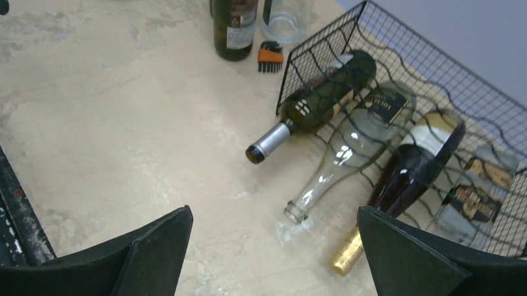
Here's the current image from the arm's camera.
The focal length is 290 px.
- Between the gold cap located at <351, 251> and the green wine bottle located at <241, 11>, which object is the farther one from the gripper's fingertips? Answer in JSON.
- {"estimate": "green wine bottle"}
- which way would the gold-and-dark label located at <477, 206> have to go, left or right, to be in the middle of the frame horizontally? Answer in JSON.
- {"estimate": "left"}
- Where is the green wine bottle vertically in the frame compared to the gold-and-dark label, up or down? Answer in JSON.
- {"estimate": "up"}
